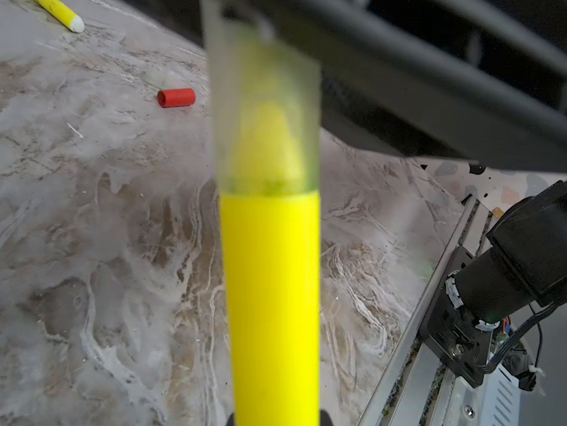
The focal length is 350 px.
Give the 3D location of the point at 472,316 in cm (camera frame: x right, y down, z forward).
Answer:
(20.2, 10.3, 36.6)

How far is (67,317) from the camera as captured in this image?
0.199 meters

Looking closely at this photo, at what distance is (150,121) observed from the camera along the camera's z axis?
0.347m

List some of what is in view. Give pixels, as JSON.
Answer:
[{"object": "clear cap", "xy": [264, 114]}]

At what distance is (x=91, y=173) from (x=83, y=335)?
0.124 meters

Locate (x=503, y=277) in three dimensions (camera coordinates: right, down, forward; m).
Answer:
(0.217, 0.060, 0.340)

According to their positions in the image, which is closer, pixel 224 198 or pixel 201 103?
pixel 224 198

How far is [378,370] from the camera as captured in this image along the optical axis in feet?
0.928

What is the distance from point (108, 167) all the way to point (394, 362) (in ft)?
0.932

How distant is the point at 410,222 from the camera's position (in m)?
0.471

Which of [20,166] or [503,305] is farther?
[503,305]

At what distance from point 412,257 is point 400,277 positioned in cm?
4.7

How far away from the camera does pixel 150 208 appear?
277mm

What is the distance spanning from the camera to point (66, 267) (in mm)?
217

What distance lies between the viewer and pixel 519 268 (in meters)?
0.317

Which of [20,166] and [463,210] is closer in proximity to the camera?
[20,166]

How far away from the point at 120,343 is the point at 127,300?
2.7 centimetres

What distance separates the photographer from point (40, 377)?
17.5 cm
